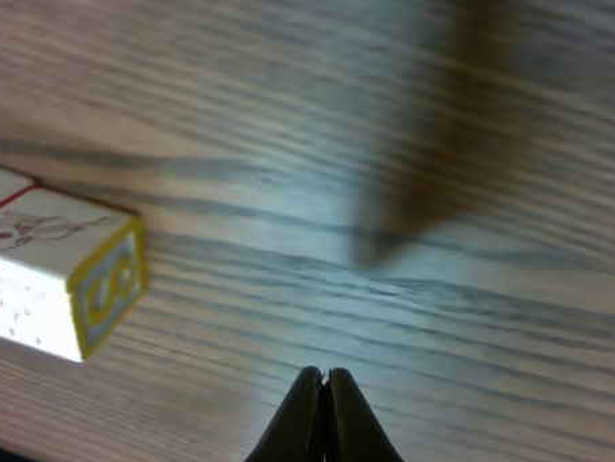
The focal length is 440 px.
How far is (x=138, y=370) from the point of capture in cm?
16.0

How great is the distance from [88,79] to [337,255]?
7.1 cm

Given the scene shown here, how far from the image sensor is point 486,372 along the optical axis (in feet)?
0.381

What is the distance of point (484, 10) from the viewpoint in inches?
2.89

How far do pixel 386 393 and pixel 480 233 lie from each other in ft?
0.205

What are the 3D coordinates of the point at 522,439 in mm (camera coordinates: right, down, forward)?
(64, 62, 126)

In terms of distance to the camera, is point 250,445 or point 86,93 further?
point 250,445

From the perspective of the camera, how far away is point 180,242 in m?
0.121

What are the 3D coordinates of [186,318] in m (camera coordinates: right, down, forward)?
(-0.037, 0.027, 0.137)

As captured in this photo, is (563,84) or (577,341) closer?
(563,84)

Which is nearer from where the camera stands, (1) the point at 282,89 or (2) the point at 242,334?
(1) the point at 282,89

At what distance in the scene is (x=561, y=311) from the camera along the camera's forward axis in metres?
0.100

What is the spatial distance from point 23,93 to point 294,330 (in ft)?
0.303

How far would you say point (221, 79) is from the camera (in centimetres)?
9.3

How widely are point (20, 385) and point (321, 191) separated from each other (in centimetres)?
17.2

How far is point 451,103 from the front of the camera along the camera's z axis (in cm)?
8.3

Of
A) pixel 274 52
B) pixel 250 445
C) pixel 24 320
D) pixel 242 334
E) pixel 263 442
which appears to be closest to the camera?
pixel 263 442

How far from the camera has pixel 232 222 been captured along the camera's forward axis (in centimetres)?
11.2

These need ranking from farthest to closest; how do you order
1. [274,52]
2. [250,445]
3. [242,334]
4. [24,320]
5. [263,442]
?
1. [250,445]
2. [242,334]
3. [24,320]
4. [274,52]
5. [263,442]

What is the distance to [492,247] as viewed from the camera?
9.6 centimetres

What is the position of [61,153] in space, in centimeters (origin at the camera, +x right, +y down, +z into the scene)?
(-6.4, -2.0, 11.5)

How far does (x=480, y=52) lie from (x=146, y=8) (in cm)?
6.6

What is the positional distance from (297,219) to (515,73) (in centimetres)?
5.6
